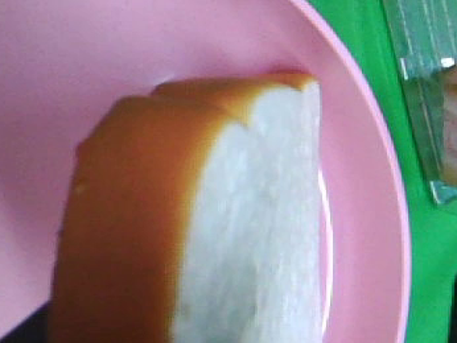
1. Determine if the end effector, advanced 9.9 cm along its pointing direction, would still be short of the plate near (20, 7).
nope
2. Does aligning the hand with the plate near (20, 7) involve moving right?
nope
